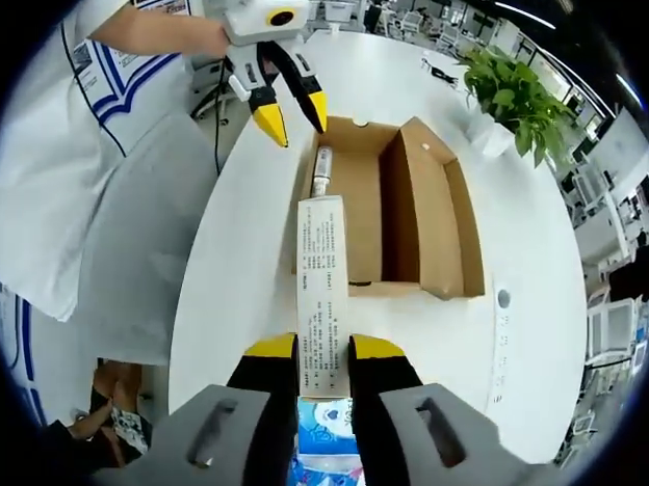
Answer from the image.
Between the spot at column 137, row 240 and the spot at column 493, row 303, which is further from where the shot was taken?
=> The spot at column 493, row 303
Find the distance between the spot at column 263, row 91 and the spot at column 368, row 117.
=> 41.0 cm
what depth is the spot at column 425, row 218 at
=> 29.1 cm
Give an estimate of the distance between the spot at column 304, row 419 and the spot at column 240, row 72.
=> 40.8 cm
